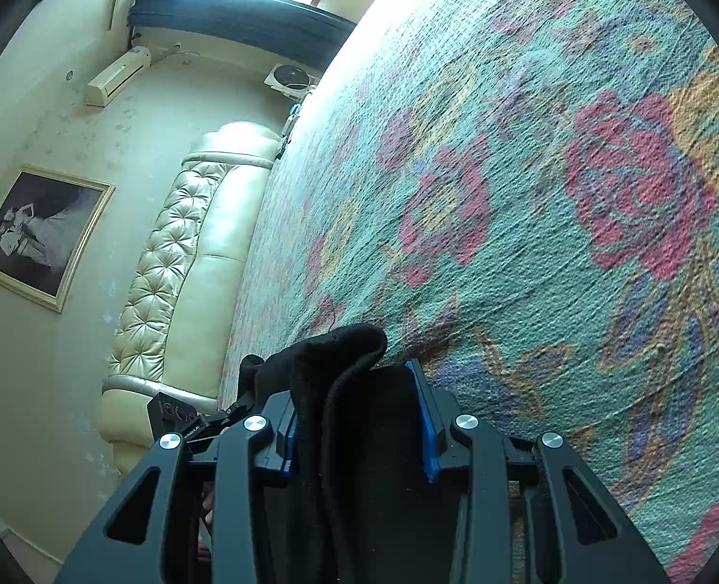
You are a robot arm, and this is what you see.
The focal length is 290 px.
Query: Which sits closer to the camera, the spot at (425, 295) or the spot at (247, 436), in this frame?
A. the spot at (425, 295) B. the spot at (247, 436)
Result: B.
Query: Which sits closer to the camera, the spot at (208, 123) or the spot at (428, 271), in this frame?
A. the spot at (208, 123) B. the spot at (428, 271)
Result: B.
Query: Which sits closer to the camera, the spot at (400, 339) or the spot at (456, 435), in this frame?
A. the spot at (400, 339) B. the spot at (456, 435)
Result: B.
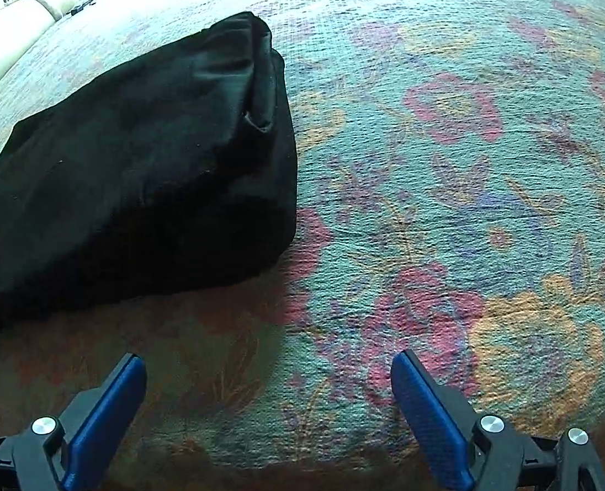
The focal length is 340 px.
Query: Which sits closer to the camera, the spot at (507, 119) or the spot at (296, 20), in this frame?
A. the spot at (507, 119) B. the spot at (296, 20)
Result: A.
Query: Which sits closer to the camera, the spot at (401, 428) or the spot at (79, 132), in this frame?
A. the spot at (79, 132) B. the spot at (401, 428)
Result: B.
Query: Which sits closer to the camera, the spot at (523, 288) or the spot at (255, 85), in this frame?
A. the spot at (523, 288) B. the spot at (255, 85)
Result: A.
